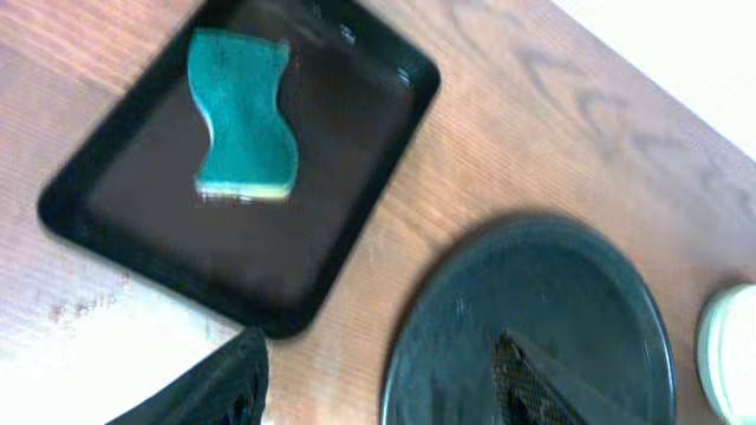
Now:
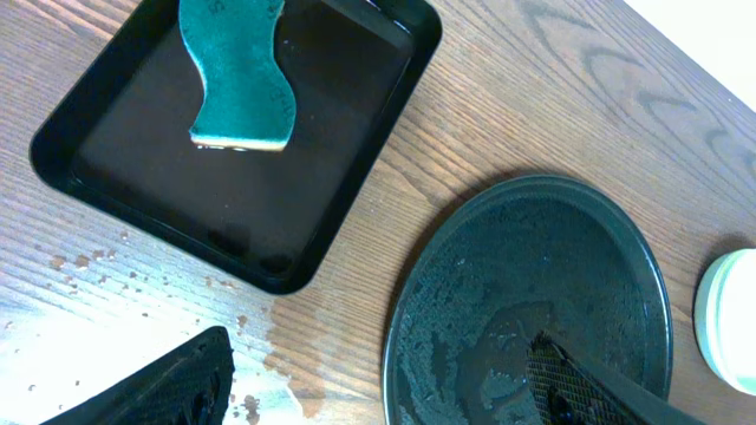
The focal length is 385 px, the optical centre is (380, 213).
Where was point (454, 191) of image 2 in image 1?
[452, 236]
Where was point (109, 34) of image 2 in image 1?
[120, 88]
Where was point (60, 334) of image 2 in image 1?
[55, 386]
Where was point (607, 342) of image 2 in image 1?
[609, 387]
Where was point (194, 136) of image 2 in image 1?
[198, 184]
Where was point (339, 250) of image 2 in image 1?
[339, 297]
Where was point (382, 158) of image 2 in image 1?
[382, 204]
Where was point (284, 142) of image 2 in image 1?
[286, 187]
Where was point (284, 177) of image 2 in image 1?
[285, 224]
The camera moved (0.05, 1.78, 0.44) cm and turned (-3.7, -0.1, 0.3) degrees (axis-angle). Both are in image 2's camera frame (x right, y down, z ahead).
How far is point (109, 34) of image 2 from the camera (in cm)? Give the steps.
Same point in image 1: (120, 88)
Lens distortion: small
With the camera's turn undone = (120, 88) rotated by (3.7, 0.1, -0.3) degrees = (114, 61)
Disparity in y = 61 − 34 = 27 px
Pixels from centre = 61 − 213 = -152 px
Depth = (focal length × move down − pixels from centre × move ahead) / disparity = (385 × 1.78 − (-152) × 0.44) / 27 = (685.3 − (-66.88)) / 27 = 752.18 / 27 = 27.9 cm
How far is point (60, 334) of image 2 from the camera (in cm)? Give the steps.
Same point in image 1: (55, 386)
Lens distortion: small
With the camera's turn undone = (55, 386) rotated by (3.7, 0.1, -0.3) degrees = (65, 358)
Disparity in y = 358 − 334 = 24 px
Pixels from centre = 358 − 213 = 145 px
Depth = (focal length × move down − pixels from centre × move ahead) / disparity = (385 × 1.78 − 145 × 0.44) / 24 = (685.3 − 63.8) / 24 = 621.5 / 24 = 25.9 cm
